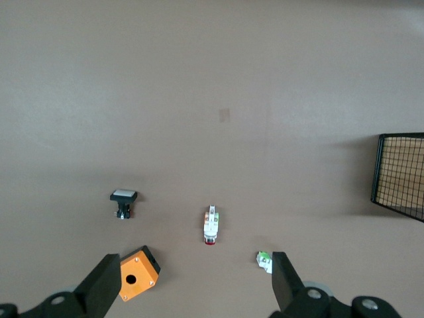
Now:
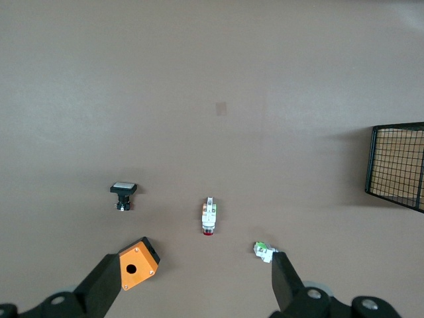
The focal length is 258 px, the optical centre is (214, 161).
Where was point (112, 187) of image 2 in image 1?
[112, 194]
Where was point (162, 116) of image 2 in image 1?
[164, 123]
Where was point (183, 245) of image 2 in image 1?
[184, 254]
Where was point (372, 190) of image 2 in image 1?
[378, 200]
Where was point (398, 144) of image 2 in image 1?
[406, 154]
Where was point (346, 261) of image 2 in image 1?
[350, 272]
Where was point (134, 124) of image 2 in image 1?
[135, 131]
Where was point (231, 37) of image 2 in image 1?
[235, 42]
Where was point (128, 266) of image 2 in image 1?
[127, 277]
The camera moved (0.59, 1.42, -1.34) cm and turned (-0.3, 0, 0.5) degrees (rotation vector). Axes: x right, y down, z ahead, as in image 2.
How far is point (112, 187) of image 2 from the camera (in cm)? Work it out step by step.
In image 1: (112, 194)
Lens distortion: small
With the camera's turn undone = (112, 194) rotated by (0.3, 0, -0.5) degrees = (112, 194)
Disparity in y = 194 - 187 = 7 px, too small to triangulate
Depth: about 55.9 cm
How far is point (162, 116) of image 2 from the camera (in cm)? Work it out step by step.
In image 1: (164, 123)
Lens distortion: small
With the camera's turn undone = (164, 123) rotated by (0.3, 0, -0.5) degrees = (164, 122)
Disparity in y = 122 - 116 = 6 px, too small to triangulate
Depth: about 57.2 cm
